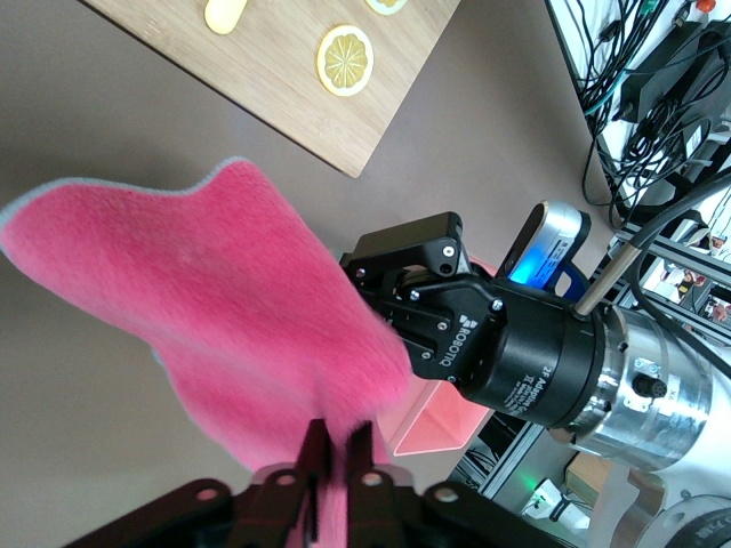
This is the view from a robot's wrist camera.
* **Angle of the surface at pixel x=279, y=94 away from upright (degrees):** 88
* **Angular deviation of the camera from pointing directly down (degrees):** 51
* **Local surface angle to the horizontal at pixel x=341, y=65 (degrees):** 2
